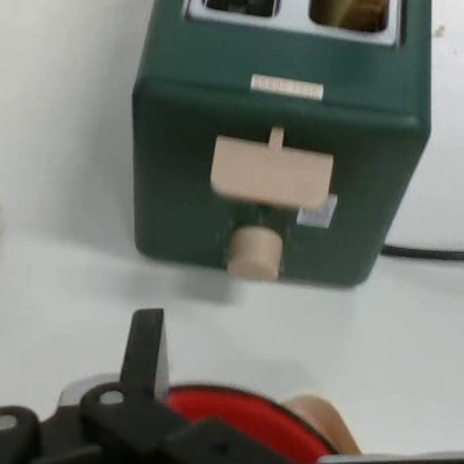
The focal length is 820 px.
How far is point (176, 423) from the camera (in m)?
0.13
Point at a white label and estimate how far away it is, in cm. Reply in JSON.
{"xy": [266, 85], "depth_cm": 34.1}
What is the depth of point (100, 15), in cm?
57.0
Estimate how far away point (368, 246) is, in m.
0.42
